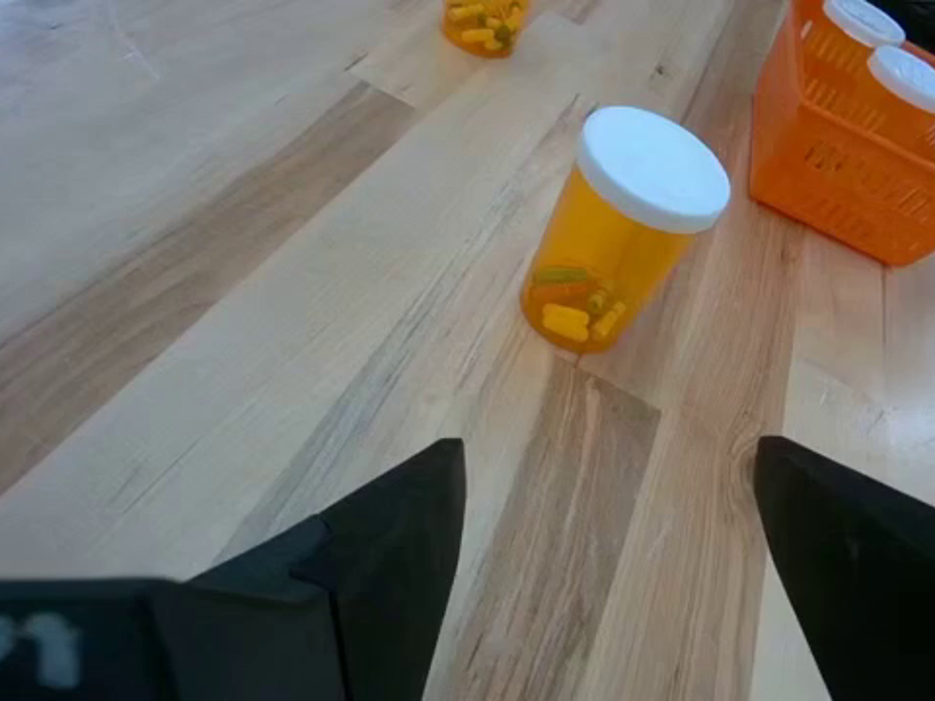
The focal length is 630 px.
With respect to the fingers, the orange basket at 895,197 is located on the right.
In the gripper's frame, the orange basket sits relative to its pointing line, up or down, at 2.7cm up.
The distance from the camera to the orange basket is 28.0cm.
In the end effector's own frame, reaching the pill bottle at 643,195 takes a move of 1.1cm right, 3.9cm up and 6.9cm forward.
